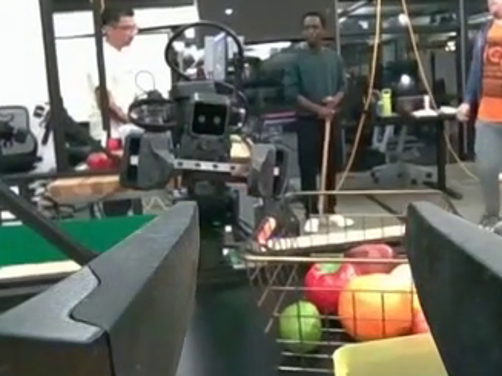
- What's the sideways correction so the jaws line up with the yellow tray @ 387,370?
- right: 85 millimeters
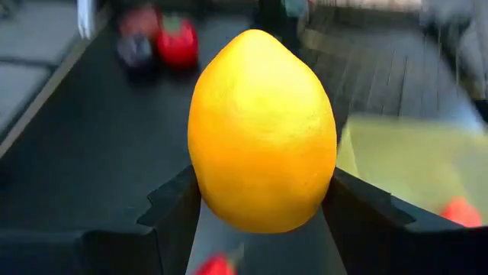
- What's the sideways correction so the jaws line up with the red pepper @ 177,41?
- left: 117 millimeters
